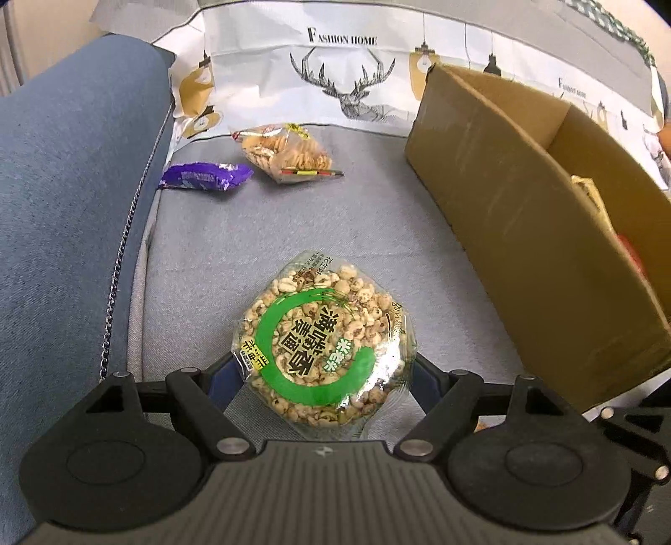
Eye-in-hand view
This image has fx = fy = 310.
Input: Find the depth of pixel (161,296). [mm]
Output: Depth: 223 millimeters.
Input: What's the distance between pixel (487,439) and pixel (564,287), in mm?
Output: Looks like 167 millimeters.
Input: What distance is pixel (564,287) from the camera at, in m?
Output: Around 0.166 meters.
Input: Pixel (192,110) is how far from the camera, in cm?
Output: Depth: 38.9 centimeters.
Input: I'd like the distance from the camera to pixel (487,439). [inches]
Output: Around 2.3 inches.
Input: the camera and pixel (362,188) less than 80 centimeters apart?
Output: Yes.
